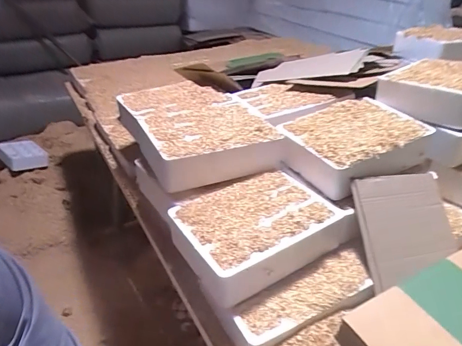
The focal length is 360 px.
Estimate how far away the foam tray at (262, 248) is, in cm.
61.9
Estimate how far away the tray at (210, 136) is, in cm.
79.6
